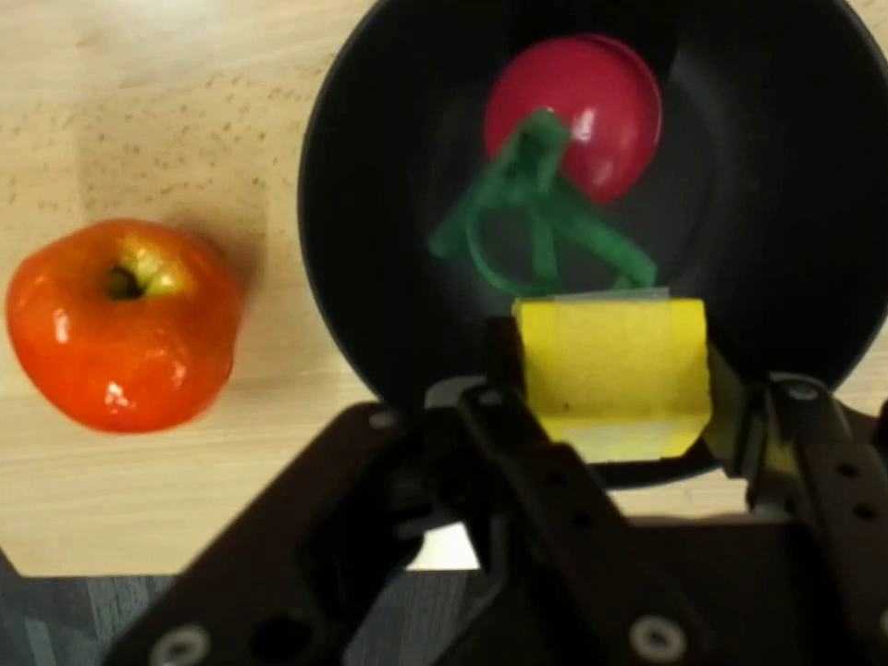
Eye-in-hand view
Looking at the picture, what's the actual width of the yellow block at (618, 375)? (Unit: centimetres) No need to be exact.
4 cm.
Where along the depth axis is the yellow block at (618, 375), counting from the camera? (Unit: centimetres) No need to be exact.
15 cm.
